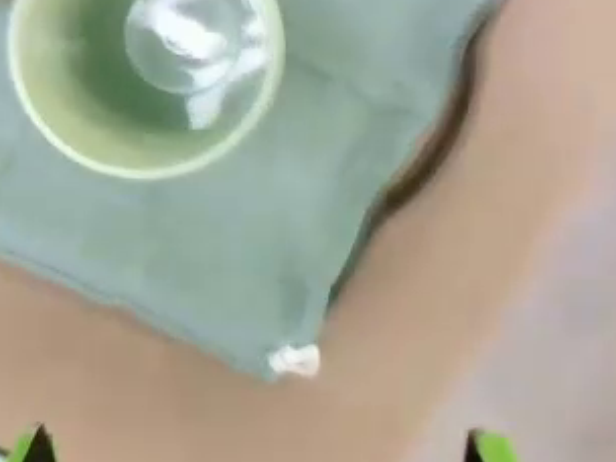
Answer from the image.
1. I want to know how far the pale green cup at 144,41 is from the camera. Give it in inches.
Maybe 14.9 inches.
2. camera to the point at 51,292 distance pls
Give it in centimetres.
Estimated at 42.0 centimetres.
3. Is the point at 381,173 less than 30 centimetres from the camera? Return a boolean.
false
